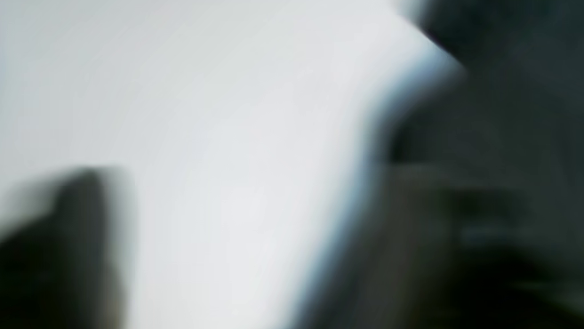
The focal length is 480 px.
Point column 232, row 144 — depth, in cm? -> approximately 21.3 cm
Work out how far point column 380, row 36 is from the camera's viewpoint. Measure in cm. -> approximately 26.2 cm
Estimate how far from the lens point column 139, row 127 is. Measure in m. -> approximately 0.198 m
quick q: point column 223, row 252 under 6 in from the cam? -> nope
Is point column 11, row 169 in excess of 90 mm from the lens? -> yep
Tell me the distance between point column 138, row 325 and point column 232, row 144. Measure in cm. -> approximately 8.6 cm
